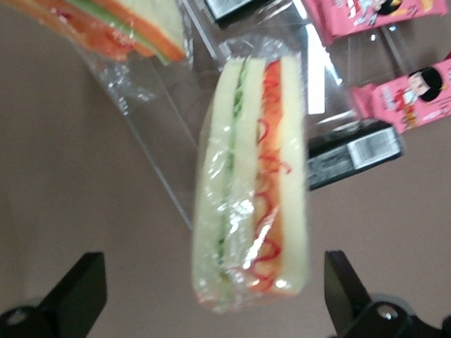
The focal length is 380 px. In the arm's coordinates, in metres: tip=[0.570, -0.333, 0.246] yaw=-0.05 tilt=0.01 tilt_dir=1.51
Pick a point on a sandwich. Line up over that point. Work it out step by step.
Sandwich: at (249, 238)
Where the gripper would land: (218, 252)
Offset right in the image ≈ 0.013 m
Offset up in the image ≈ 0.003 m
Image right, in the arm's axes = (cos(yaw), sin(yaw)) = (cos(-0.05), sin(-0.05)) = (0.999, -0.050)
Image up, in the arm's axes = (-sin(yaw), cos(yaw)) = (0.050, 0.999)
Move = offset right × image right + offset up × image up = 0.013 × (0.999, -0.050) + 0.003 × (0.050, 0.999) = (0.013, 0.002) m
New position = tip + move = (0.570, -0.333) + (0.013, 0.002) = (0.583, -0.331) m
Distance to move = √(0.013² + 0.002²) = 0.013 m
Lined up before moving (within 0.02 m)? 0.013 < 0.02, so yes
